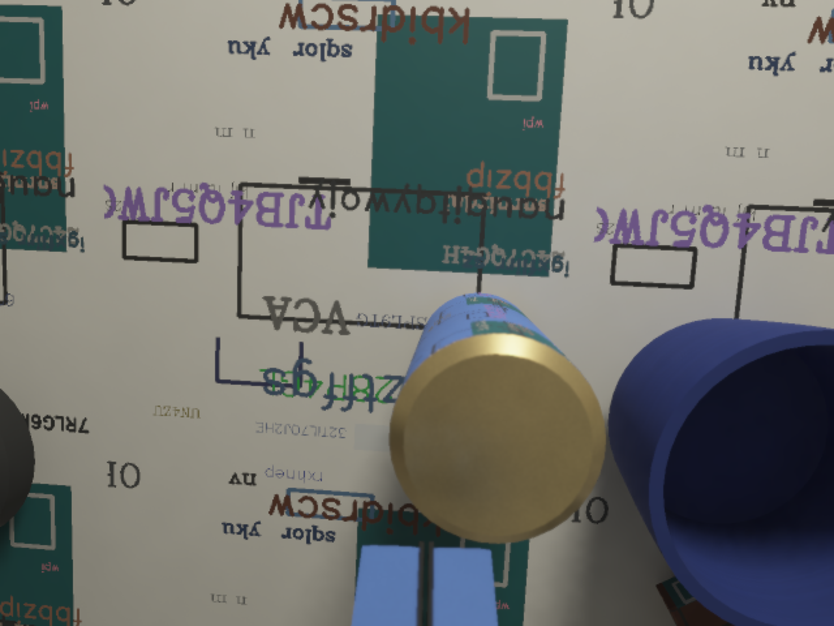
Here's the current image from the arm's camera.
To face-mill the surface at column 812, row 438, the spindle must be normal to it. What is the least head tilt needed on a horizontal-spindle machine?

roughly 90°

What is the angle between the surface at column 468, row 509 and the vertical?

roughly 90°

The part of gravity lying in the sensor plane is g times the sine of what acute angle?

roughly 7°

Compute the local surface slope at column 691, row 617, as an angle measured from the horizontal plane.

roughly 0°

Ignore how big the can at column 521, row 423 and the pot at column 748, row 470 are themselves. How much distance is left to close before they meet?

roughly 3.3cm

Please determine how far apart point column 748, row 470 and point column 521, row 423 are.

roughly 18.0cm

